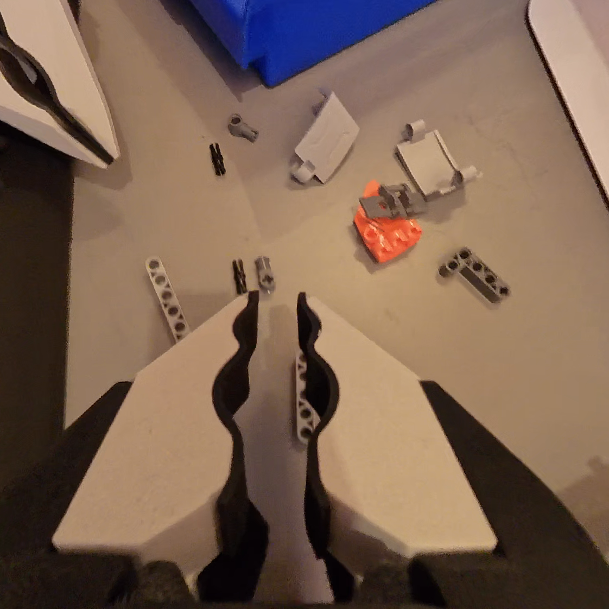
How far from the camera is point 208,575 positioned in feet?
0.539

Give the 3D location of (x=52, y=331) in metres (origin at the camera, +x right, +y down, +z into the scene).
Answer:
(-0.109, 0.013, 0.181)

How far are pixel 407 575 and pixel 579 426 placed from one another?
17.7cm

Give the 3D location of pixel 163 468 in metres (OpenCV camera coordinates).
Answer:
(-0.024, 0.028, 0.071)

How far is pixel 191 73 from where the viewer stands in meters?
0.243

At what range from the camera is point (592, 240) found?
0.230 m

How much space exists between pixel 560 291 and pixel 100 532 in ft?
0.733

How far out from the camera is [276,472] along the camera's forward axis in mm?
181

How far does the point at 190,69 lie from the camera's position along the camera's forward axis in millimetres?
243

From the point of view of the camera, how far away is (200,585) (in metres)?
0.162

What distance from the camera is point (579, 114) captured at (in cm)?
25.0

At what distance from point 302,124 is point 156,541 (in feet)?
0.724

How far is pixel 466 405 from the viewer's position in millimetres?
198

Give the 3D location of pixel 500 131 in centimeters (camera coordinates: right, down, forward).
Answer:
(10.1, -9.0, 24.7)

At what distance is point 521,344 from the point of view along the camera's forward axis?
8.24 inches
